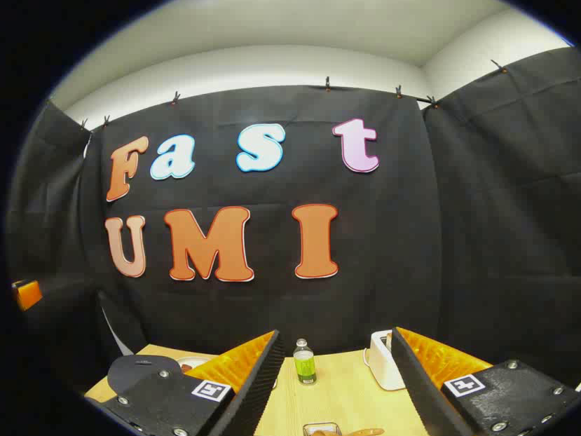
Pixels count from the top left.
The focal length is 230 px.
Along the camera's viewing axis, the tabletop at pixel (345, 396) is 0.430 meters out.
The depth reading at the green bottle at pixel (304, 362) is 0.522 meters.
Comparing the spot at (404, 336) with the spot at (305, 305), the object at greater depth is the spot at (305, 305).
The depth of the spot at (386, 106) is 0.883 meters.
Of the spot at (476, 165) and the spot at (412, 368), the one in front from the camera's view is the spot at (412, 368).
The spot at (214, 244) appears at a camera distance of 0.807 meters.
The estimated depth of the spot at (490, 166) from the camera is 0.557 meters.
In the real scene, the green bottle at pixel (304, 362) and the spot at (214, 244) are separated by 0.555 meters, point to point.
